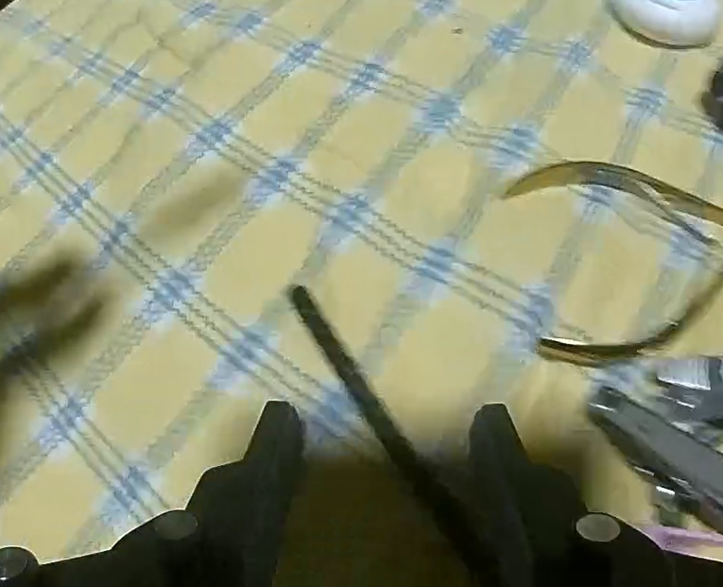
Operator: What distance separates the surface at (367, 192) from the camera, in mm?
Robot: 163 mm or so.
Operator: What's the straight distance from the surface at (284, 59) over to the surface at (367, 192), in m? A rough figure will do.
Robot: Somewhere around 0.07 m.
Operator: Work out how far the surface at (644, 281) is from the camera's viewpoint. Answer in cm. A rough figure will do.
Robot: I'd estimate 14 cm.
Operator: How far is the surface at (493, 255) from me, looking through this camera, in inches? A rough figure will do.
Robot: 6 in from the camera.
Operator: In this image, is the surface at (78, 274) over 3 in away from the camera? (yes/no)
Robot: yes
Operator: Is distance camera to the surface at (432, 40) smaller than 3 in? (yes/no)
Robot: no
